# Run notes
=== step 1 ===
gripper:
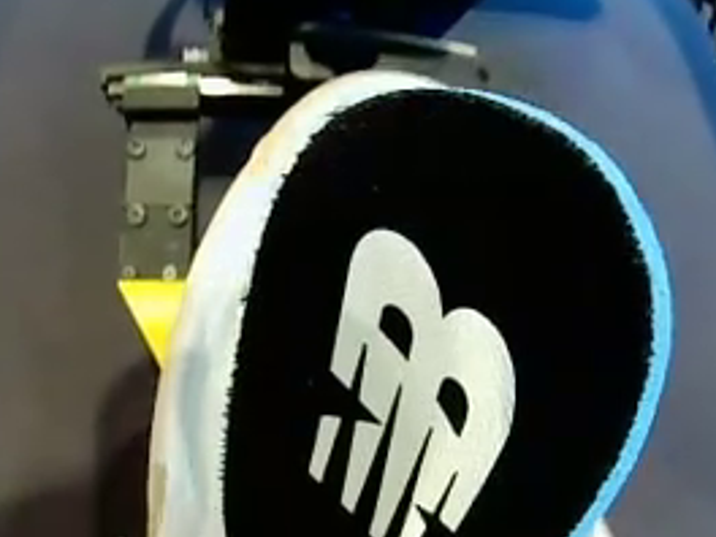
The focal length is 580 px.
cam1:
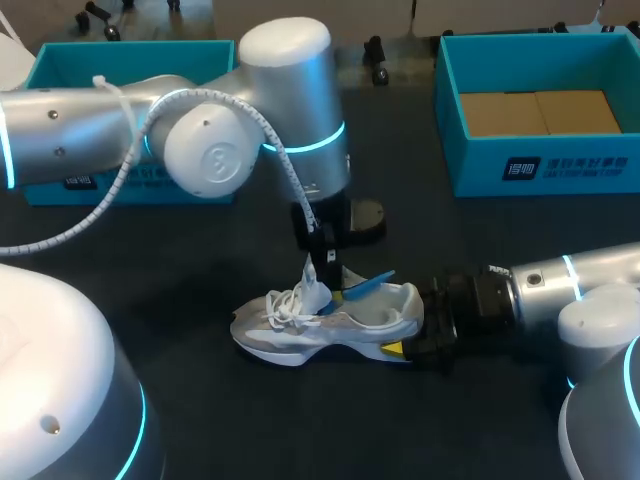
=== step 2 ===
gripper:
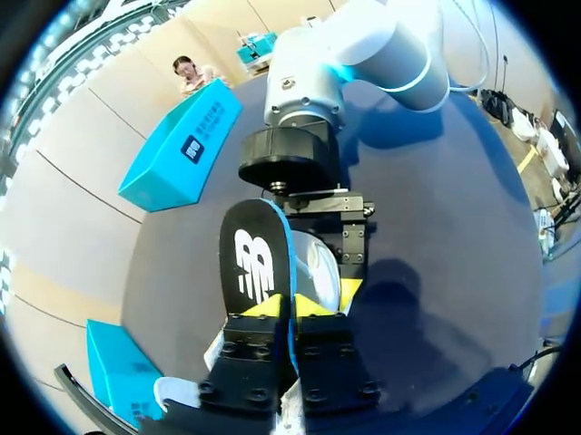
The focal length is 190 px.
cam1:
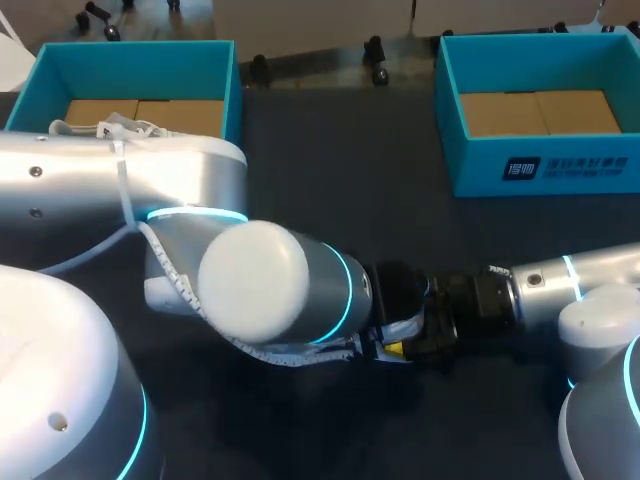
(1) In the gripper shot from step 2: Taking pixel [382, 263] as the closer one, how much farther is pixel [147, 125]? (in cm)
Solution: 124.2 centimetres.
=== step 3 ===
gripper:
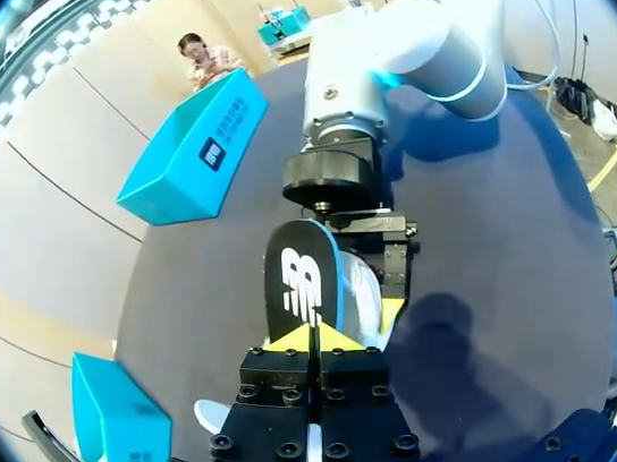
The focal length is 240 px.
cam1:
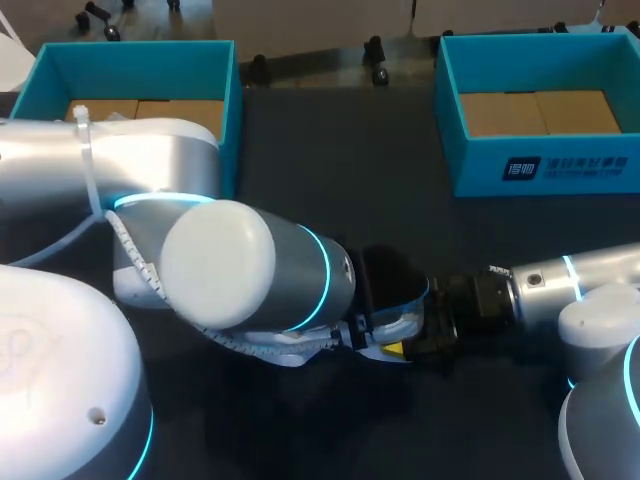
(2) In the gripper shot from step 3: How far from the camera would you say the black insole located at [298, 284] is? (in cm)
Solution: I'd estimate 16.2 centimetres.
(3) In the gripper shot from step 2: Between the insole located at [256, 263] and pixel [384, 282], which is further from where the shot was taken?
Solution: I think pixel [384, 282].
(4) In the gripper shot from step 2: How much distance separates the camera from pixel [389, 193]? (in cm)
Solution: I'd estimate 22.5 centimetres.
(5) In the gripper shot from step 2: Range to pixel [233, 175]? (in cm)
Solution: Approximately 37.8 centimetres.
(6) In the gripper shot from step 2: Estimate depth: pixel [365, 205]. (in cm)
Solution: I'd say 15.8 centimetres.
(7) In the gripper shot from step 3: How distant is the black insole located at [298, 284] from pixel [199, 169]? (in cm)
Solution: I get 34.5 centimetres.
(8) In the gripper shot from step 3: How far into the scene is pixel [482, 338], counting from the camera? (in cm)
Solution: The depth is 17.5 centimetres.
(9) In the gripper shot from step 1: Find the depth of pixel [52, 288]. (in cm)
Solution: 19.2 centimetres from the camera.
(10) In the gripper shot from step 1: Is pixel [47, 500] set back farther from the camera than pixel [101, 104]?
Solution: no
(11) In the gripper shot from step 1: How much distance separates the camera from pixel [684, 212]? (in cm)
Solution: I'd estimate 29.8 centimetres.
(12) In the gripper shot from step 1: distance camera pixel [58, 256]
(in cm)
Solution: That's 19.7 centimetres.
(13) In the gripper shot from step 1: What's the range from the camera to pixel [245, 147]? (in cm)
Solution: The camera is 23.4 centimetres from pixel [245, 147].
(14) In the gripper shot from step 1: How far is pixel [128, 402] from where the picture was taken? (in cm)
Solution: About 18.3 centimetres from the camera.
